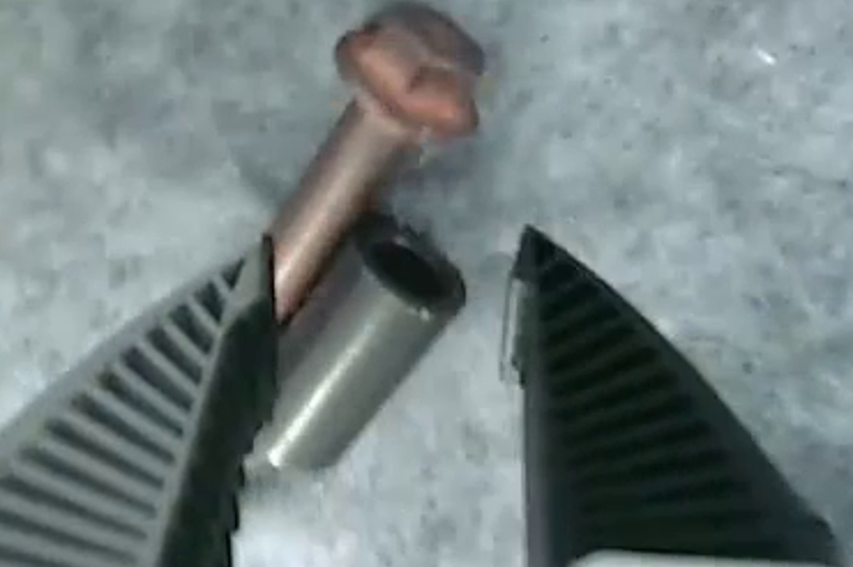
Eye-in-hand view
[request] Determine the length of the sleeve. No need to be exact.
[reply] approximately 0.04 m
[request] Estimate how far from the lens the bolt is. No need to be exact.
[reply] approximately 0.13 m
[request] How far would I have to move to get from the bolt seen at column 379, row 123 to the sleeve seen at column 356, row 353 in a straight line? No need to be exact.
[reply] approximately 0.03 m
